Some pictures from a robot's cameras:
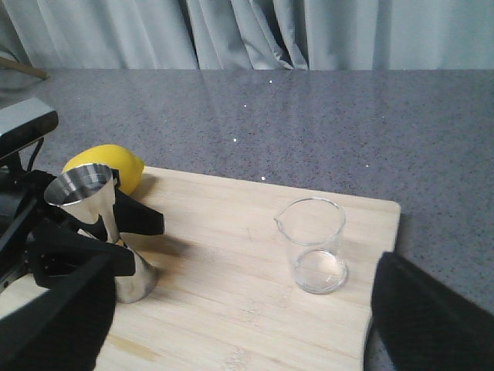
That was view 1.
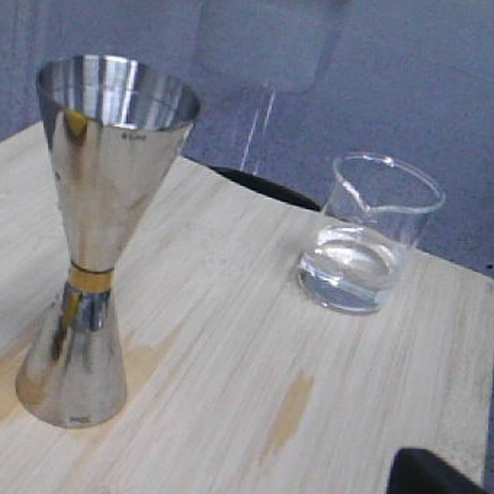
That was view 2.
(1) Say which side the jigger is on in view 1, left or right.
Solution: left
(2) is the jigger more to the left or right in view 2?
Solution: left
